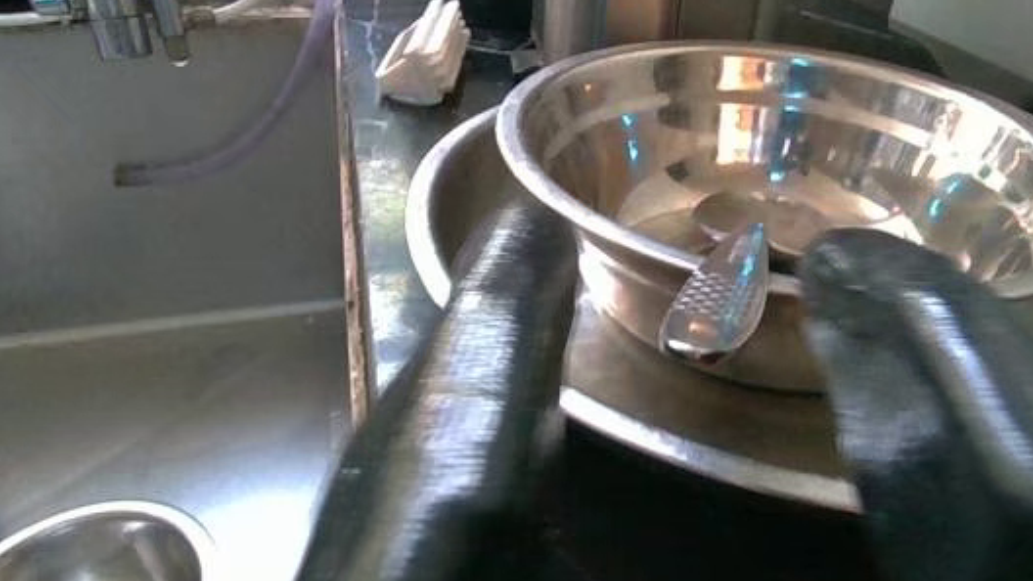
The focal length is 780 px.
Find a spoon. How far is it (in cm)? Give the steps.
Position in the image: (718, 286)
Opposite edges: (694, 272), (760, 322)
Apparent span = sqrt((760 - 694)**2 + (322 - 272)**2) = 83 px
Physical span ~ 1.6 cm
Distance = focal length * physical span / apparent span = 780 * 1.6 / 83 = 15.0 cm
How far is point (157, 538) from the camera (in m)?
0.381
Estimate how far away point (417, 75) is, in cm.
33.9
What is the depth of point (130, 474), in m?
0.447
